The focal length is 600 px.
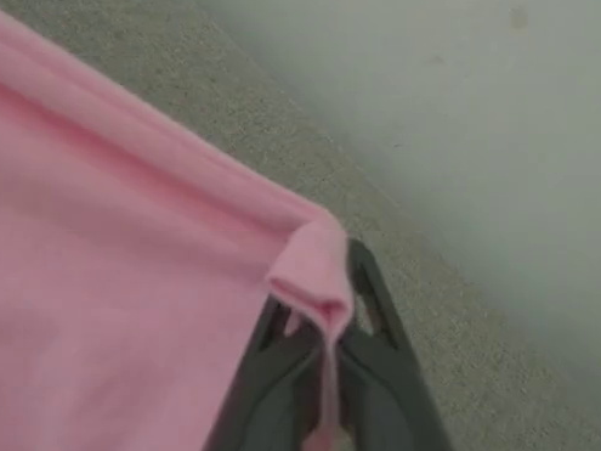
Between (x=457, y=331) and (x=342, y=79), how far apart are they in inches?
7.08

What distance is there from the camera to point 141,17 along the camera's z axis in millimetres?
242

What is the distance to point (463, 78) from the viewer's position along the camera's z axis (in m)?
0.300

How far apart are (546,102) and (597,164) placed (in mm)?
39

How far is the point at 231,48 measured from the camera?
0.257 meters

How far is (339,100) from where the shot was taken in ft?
1.198

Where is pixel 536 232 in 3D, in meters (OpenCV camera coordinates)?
(0.131, 0.004, 0.330)

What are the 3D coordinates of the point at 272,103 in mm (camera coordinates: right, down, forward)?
(-12, -52, 252)

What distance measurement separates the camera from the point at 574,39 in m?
0.252

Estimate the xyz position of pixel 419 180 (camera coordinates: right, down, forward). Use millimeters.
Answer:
(72, -28, 362)

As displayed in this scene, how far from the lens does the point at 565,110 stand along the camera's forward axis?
0.275 meters

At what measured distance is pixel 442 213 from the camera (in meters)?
0.367

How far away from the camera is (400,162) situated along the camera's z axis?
363 mm

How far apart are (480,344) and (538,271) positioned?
0.132 metres

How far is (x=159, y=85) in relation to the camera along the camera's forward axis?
0.750 ft
